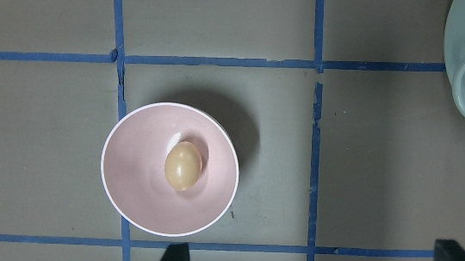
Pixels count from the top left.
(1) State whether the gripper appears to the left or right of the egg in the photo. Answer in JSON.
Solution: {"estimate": "right"}
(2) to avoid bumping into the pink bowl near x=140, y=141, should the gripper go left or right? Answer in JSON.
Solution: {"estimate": "right"}
